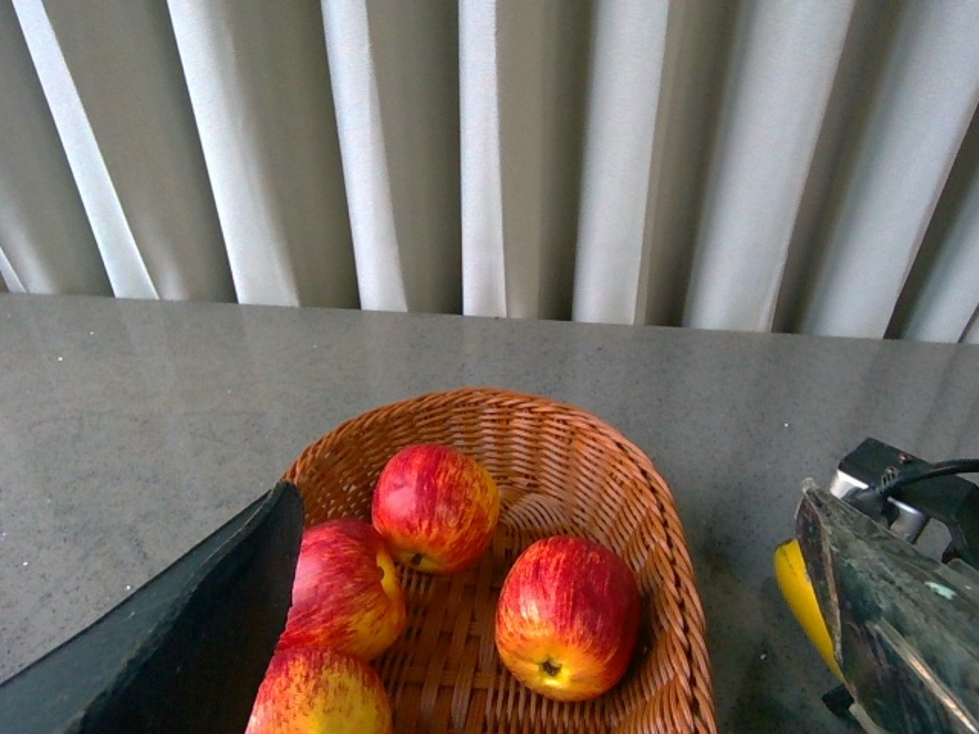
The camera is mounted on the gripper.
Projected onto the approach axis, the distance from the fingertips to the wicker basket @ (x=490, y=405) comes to 29.1 cm.
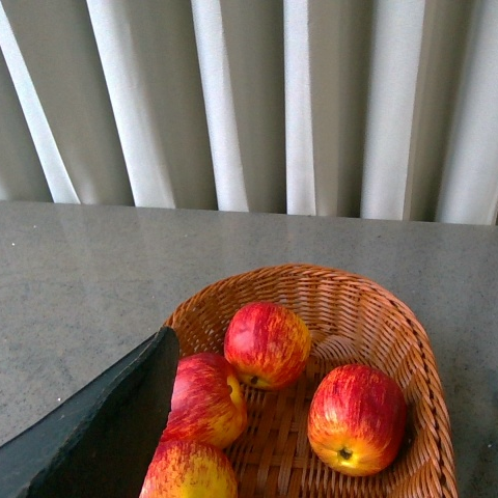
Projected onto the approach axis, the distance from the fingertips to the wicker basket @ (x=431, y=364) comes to 15.3 cm.
